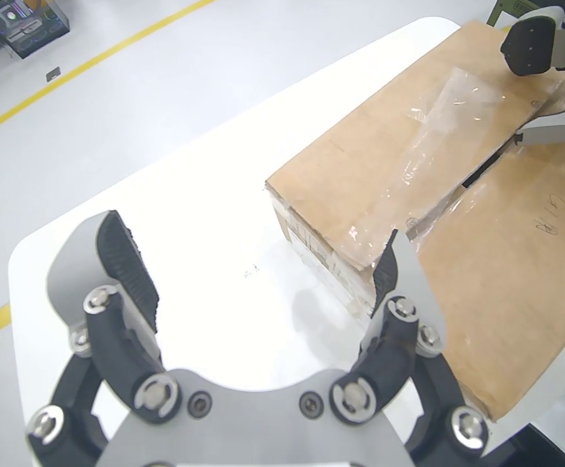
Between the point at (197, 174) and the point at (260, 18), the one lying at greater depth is the point at (260, 18).
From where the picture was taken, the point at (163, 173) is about 458 mm away.
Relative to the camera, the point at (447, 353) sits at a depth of 181 mm.
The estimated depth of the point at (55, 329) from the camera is 382 mm.
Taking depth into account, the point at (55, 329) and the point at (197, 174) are 343 mm apart.
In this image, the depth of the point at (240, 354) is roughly 349 mm.
